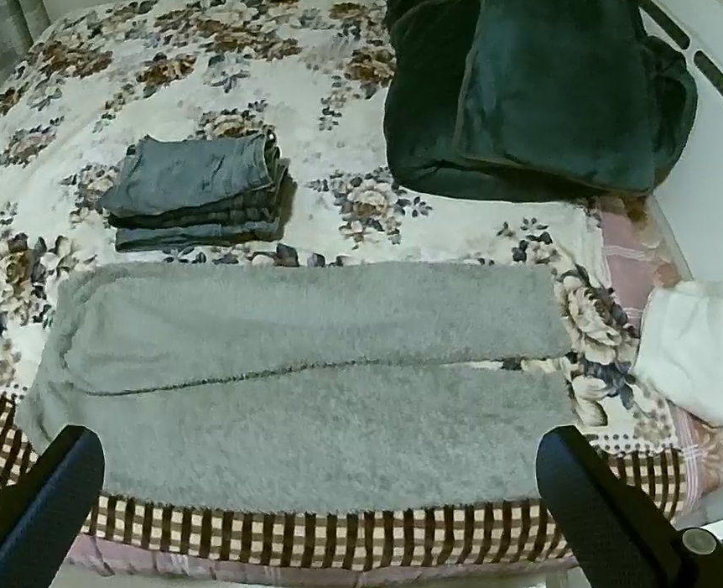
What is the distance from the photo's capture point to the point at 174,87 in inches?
46.28

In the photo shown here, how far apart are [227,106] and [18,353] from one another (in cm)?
73.1

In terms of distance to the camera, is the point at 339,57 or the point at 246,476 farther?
the point at 339,57

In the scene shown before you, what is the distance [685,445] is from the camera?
0.696 metres

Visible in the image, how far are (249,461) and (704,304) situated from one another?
2.785 ft

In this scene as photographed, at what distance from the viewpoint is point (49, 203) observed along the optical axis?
945 mm

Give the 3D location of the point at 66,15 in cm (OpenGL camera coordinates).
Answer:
(-109.4, 105.7, -150.3)

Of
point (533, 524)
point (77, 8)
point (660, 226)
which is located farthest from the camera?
point (77, 8)

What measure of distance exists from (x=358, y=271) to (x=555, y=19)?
0.640 metres

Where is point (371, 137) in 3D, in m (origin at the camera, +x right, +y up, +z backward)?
(0.026, 0.339, -1.083)

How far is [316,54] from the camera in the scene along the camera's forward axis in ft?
4.091

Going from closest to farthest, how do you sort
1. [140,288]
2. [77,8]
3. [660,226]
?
[140,288] < [660,226] < [77,8]

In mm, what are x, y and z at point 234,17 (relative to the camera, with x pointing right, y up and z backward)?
(-375, 846, -1378)

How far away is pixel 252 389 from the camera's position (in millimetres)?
724

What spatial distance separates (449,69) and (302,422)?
0.719 m

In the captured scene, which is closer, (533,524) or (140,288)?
(533,524)

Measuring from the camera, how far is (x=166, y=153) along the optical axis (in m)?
0.907

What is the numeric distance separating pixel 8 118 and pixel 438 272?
1231 millimetres

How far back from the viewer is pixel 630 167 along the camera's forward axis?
2.824 feet

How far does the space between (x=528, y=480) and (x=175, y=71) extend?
1.242 metres

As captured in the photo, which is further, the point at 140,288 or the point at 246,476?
the point at 140,288

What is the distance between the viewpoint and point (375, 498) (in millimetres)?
645

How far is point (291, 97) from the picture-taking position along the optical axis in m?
1.149
